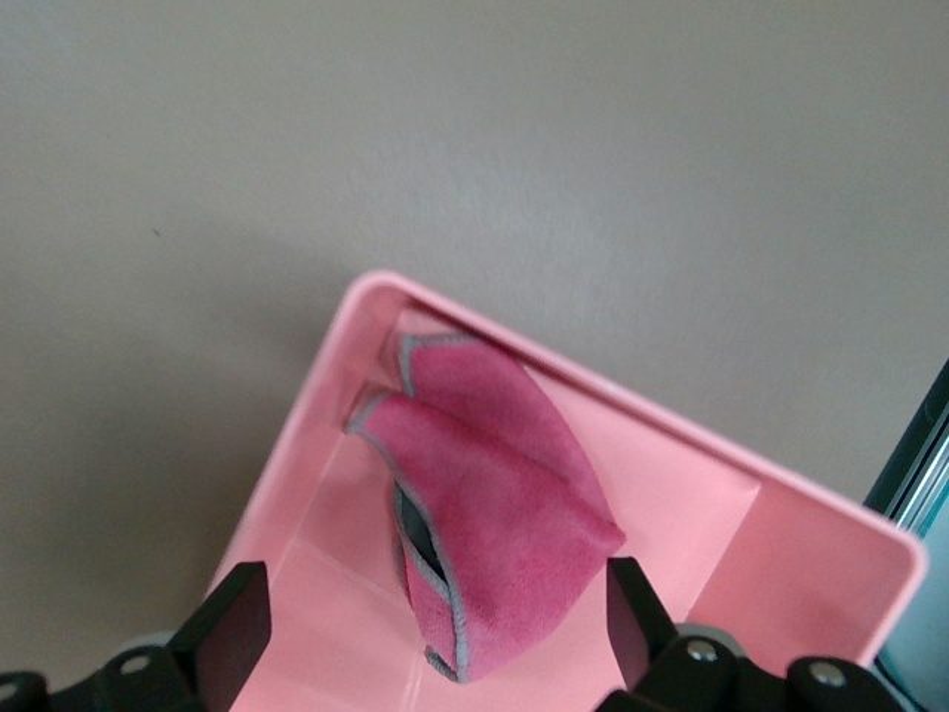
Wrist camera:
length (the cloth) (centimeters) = 16.8
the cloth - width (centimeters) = 10.9
